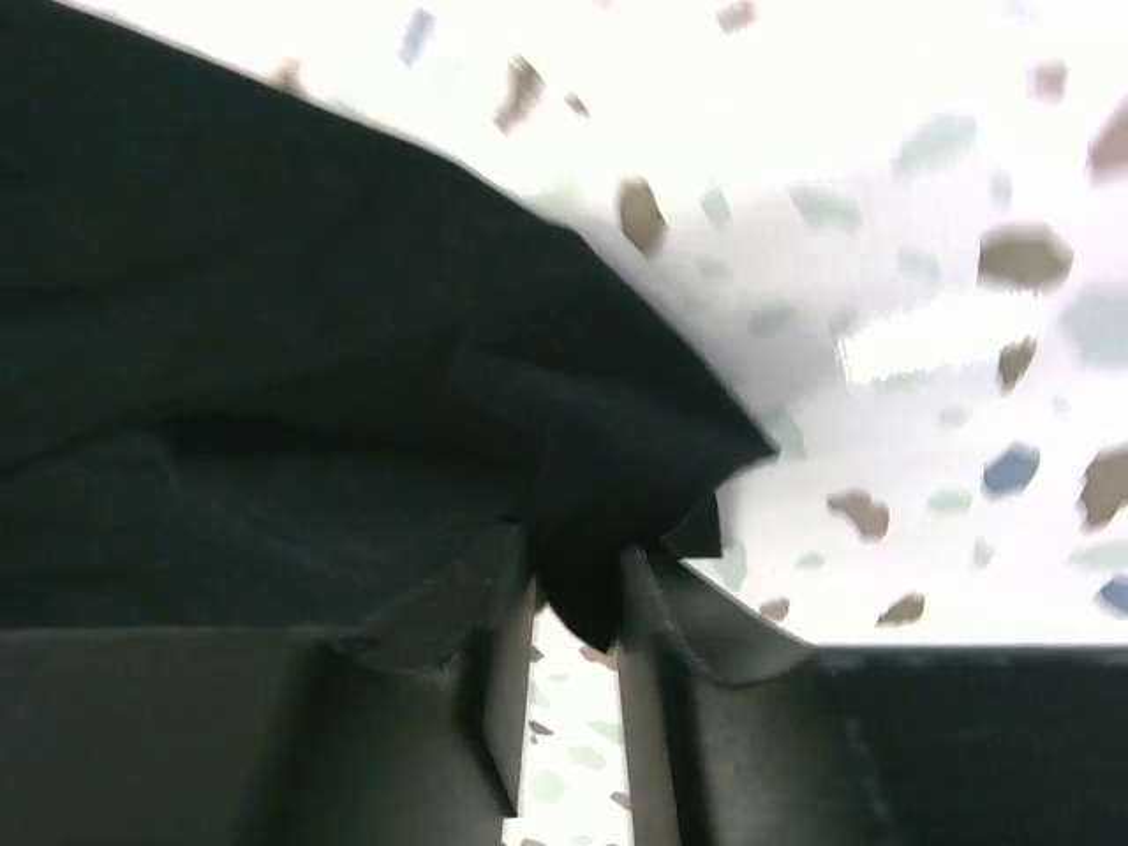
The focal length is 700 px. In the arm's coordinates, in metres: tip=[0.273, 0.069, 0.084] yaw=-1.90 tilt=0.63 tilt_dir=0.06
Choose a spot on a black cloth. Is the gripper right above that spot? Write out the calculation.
Black cloth: pixel (300, 356)
Spot straight below the gripper: (632, 431)
Gap right in the image ≈ -0.108 m
Gap up in the image ≈ 0.019 m
Image right, in the arm's axes = (cos(yaw), sin(yaw)) = (cos(-1.90), sin(-1.90)) = (-0.323, -0.946)
Image up, in the arm's axes = (-sin(yaw), cos(yaw)) = (0.946, -0.323)
Move = gap right × image right + gap up × image up = -0.108 × (-0.323, -0.946) + 0.019 × (0.946, -0.323) = (0.053, 0.096) m
Goal = tip + move = (0.273, 0.069) + (0.053, 0.096) = (0.326, 0.165) m
Distance to move = √(0.053² + 0.096²) = 0.110 m
Lined up (within 0.02 m)? 0.110 ≥ 0.02, so no
